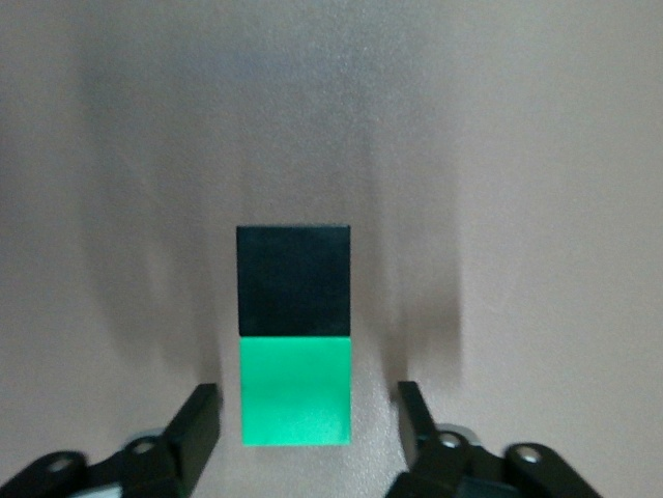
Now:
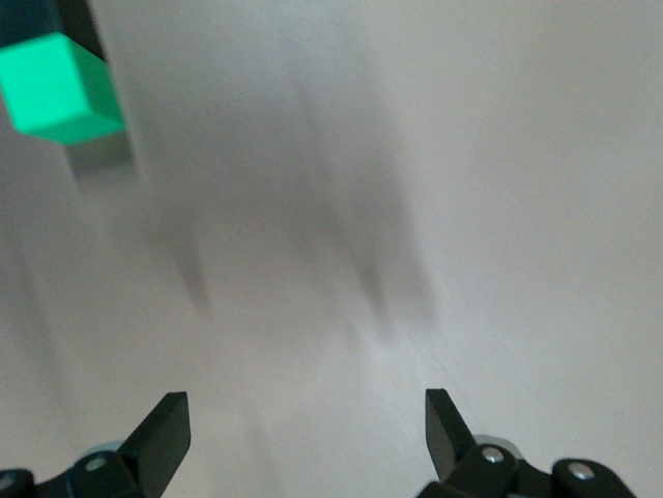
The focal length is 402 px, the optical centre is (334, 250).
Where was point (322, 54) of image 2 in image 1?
[618, 381]
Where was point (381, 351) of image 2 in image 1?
out of view
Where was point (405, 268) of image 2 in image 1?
out of view
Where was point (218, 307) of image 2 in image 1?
out of view
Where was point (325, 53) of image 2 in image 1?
[622, 381]
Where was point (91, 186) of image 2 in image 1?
[275, 458]
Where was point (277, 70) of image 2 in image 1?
[556, 384]
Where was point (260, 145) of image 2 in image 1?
hidden
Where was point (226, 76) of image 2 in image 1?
[491, 374]
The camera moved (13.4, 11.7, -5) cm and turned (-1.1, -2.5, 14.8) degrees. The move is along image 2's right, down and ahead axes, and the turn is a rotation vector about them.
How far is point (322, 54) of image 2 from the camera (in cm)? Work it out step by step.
In image 1: (618, 381)
Lens distortion: small
Corrected for the turn = (618, 381) rotated by (1.1, 2.5, -14.8) degrees = (668, 296)
Shift in x = 668 − 322 = 346 px
Pixels from centre = 668 − 334 = 334 px
Depth = (focal length × move right − pixels from centre × move ahead) / shift = (402 × 13.4 − 334 × (-5)) / 346 = (5386.8 − (-1670)) / 346 = 7056.8 / 346 = 20.4 cm
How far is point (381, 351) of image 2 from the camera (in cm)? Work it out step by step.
In image 1: out of view, so can't triangulate
Estimated depth ≈ 21.5 cm
